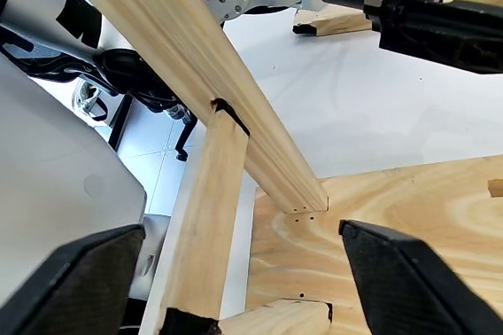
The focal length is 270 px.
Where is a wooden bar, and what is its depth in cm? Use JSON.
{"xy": [152, 3], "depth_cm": 10.8}
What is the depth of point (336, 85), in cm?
29.3
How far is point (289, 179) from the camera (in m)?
0.189
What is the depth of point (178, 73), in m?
0.132
